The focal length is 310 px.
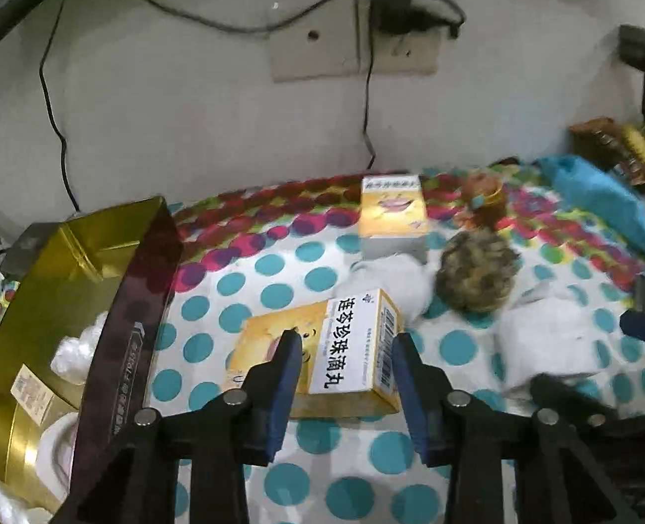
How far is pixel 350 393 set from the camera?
11.0cm

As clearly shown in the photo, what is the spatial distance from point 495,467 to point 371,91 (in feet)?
1.049

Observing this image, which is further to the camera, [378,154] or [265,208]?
[378,154]

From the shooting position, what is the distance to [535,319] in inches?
5.27

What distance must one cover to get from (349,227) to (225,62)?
206 millimetres

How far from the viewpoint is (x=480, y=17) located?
0.700 feet

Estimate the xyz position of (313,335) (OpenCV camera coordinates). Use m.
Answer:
(-0.005, 0.034, 0.138)

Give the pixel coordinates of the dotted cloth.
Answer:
(350, 457)

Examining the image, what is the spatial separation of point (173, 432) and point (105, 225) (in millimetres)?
272

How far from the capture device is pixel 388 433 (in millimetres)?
142

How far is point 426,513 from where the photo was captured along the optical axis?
0.347ft

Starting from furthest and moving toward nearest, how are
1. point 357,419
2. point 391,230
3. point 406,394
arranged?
point 391,230 → point 357,419 → point 406,394

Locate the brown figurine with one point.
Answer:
(487,202)

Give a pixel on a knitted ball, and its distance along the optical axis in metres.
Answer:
(480,270), 0.161 metres

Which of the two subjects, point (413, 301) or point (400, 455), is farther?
point (413, 301)

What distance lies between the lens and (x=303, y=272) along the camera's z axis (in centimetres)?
23.3

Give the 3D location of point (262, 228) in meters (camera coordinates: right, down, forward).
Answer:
(-0.056, -0.031, 0.279)

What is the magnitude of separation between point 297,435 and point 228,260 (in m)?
0.157

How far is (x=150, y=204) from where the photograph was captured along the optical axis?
0.242m

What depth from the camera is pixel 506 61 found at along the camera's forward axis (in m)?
0.247

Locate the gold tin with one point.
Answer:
(32, 312)
